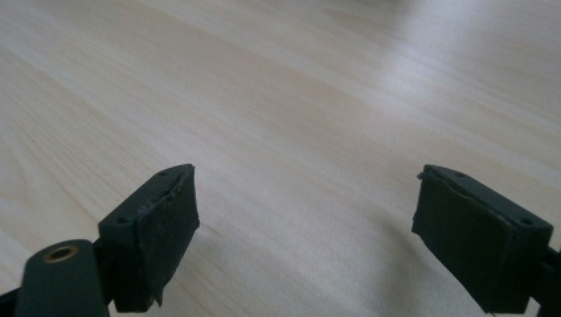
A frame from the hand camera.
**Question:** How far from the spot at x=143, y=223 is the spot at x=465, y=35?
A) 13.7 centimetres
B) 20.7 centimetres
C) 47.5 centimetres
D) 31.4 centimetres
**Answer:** B

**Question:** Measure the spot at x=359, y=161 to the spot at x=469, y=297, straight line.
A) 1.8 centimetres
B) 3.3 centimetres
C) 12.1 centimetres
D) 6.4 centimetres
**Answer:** D

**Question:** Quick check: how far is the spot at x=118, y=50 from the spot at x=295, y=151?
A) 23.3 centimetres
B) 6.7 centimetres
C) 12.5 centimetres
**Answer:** C

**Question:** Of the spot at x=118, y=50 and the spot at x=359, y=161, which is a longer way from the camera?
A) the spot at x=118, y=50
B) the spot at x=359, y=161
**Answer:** A

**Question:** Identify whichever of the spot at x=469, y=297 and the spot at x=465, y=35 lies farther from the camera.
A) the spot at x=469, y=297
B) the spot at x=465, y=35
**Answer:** B

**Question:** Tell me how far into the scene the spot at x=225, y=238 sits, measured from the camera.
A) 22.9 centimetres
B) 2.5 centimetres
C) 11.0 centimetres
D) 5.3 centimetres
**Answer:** C

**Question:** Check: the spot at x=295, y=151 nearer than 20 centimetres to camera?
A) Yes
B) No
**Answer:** A

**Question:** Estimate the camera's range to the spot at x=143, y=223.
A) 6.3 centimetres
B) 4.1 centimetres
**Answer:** A

